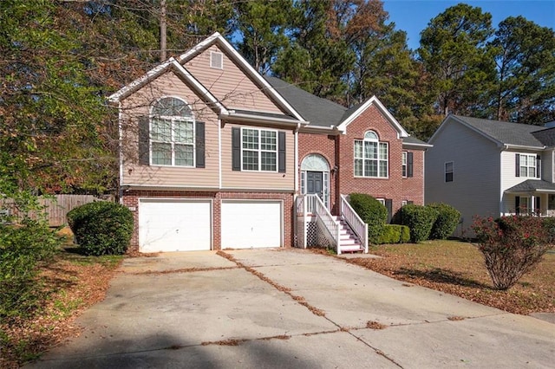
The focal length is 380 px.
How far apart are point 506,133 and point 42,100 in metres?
25.8

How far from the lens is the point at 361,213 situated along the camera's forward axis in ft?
53.3

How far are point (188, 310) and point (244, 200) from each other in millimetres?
8600

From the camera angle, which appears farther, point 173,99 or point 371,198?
point 371,198

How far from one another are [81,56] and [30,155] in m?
1.63

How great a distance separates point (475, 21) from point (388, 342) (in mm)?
37806

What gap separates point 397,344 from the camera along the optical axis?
4941 mm

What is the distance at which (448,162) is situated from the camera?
26.0 metres

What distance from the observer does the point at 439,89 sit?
32406mm

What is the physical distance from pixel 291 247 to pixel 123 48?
10174mm

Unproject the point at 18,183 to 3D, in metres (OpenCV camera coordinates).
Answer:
(-3.79, -0.02, 5.58)

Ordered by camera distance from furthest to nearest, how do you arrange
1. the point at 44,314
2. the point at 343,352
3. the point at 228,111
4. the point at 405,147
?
1. the point at 405,147
2. the point at 228,111
3. the point at 44,314
4. the point at 343,352

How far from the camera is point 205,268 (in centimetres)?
1038

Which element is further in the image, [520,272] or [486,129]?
[486,129]

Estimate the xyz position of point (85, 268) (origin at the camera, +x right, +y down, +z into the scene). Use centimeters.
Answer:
(-498, 217, 989)

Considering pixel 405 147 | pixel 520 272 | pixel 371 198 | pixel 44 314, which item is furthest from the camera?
pixel 405 147

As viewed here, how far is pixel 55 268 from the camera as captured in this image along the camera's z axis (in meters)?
9.49

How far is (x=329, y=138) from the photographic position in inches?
679

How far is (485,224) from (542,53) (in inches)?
1352

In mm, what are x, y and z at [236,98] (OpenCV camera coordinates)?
(-1554, -3255, 14383)

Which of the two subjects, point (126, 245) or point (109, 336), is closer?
point (109, 336)

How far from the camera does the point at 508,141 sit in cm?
2272

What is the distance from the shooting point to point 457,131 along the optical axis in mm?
25266
